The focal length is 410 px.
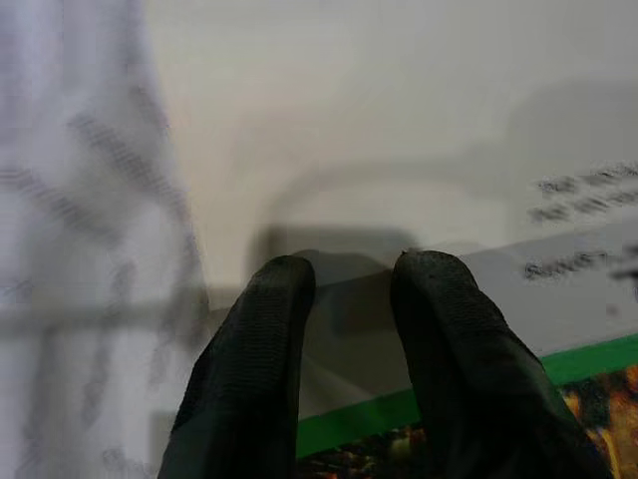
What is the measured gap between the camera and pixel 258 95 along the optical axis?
0.103 metres

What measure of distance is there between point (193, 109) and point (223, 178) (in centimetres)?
1.9

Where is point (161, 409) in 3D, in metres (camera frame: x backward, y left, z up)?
(-0.098, 0.040, -0.042)

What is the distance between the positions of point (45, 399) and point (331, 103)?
100 mm

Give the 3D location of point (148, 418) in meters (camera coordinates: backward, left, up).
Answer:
(-0.098, 0.043, -0.045)

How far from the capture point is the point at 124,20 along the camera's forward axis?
0.102 m

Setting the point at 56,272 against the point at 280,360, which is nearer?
the point at 280,360

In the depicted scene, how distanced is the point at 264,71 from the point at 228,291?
58 millimetres

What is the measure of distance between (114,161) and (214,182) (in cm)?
2.6

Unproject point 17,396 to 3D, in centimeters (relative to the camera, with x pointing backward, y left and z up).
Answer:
(-9.3, 7.1, -3.7)

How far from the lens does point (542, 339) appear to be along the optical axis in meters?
0.100

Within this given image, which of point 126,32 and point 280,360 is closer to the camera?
point 280,360

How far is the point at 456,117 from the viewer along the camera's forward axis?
0.106 meters

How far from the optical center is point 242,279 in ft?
0.343

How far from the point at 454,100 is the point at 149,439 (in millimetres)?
117

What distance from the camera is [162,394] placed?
0.329ft

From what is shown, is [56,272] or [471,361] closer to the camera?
[471,361]

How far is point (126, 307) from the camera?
104 millimetres

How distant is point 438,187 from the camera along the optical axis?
105mm

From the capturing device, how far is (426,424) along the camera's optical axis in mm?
74

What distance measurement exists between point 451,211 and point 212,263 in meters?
0.064
